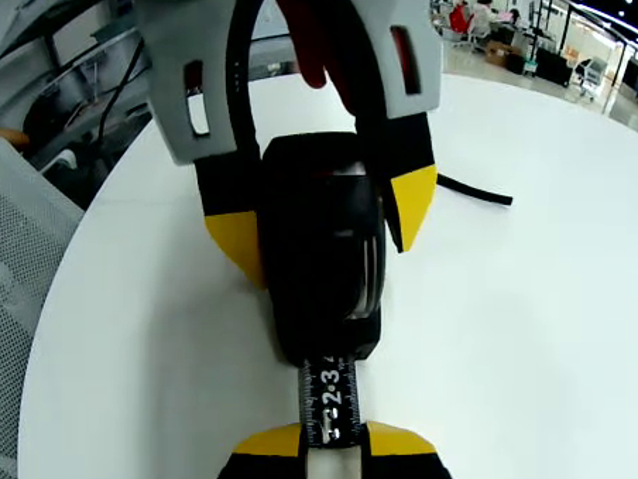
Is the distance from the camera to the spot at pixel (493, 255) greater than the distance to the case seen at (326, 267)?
Yes.

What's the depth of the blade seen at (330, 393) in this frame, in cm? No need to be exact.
Roughly 11cm from the viewpoint.

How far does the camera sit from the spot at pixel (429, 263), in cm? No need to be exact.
Roughly 17cm.

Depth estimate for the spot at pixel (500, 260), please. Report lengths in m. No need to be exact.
Roughly 0.17m.

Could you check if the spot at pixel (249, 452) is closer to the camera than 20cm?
Yes.

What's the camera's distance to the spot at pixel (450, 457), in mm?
Somewhere near 99mm.

